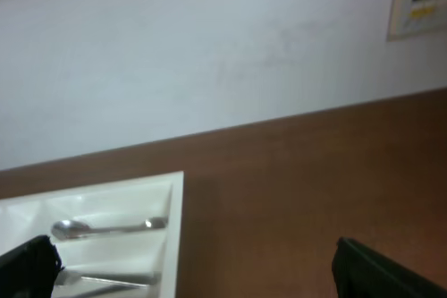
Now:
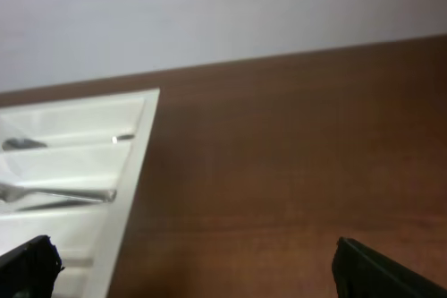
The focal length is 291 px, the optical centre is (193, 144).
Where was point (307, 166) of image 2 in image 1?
[322, 242]
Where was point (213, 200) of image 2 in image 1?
[241, 278]
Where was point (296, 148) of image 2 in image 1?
[311, 221]
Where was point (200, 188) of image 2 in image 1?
[229, 265]
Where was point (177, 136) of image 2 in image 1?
[202, 207]
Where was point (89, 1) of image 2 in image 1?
[114, 87]
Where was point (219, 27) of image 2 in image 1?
[231, 98]
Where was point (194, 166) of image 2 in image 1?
[221, 240]
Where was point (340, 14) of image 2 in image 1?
[340, 79]
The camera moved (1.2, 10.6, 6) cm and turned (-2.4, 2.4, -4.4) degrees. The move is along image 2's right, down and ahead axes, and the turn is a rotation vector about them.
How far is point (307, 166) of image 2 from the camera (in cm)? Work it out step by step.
In image 1: (322, 242)
Lens distortion: small
With the camera's turn undone = (322, 242) rotated by (2.4, -2.4, 4.4) degrees = (299, 236)
Disparity in y = 236 - 166 = 70 px
Pixels from centre = 236 - 144 = 92 px
Depth = (focal length * move down - pixels from centre * move ahead) / disparity = (291 * 10.6 - 92 * 6) / 70 = (3084.6 - 552) / 70 = 2532.6 / 70 = 36.2 cm
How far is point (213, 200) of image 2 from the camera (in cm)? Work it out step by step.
In image 1: (241, 278)
Lens distortion: small
With the camera's turn undone = (241, 278) rotated by (2.4, -2.4, 4.4) degrees = (218, 266)
Disparity in y = 266 - 200 = 66 px
Pixels from centre = 266 - 144 = 122 px
Depth = (focal length * move down - pixels from centre * move ahead) / disparity = (291 * 10.6 - 122 * 6) / 66 = (3084.6 - 732) / 66 = 2352.6 / 66 = 35.6 cm
